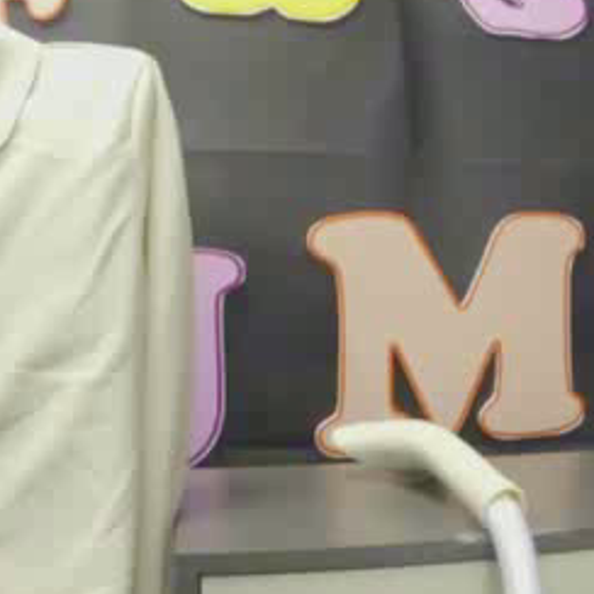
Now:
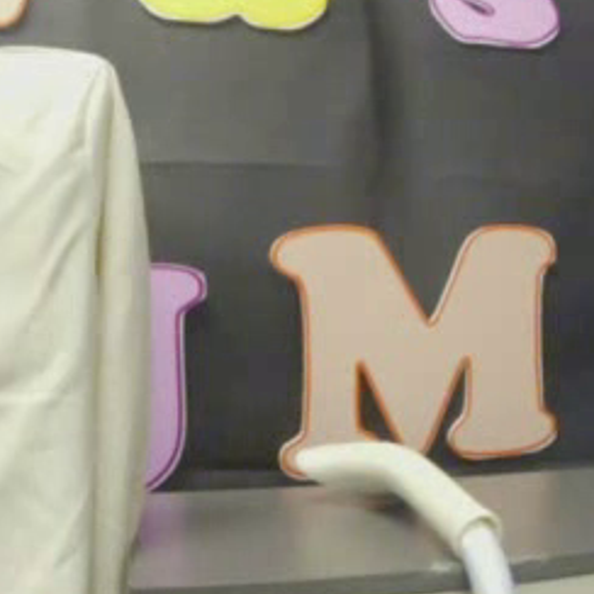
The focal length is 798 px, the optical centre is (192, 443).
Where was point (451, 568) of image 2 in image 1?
[478, 538]
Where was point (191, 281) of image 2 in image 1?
[230, 265]
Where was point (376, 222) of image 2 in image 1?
[409, 209]
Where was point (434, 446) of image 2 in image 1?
[465, 426]
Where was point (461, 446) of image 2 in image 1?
[491, 426]
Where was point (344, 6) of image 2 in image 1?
out of view
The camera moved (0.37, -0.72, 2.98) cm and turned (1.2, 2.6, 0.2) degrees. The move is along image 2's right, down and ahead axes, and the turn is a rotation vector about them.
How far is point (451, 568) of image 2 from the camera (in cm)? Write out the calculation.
Same point in image 1: (478, 538)
Lens distortion: too large to triangulate
Depth ~ 46.0 cm
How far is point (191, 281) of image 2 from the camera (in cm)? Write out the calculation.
Same point in image 1: (230, 265)
Lens distortion: too large to triangulate
Depth ~ 83.7 cm
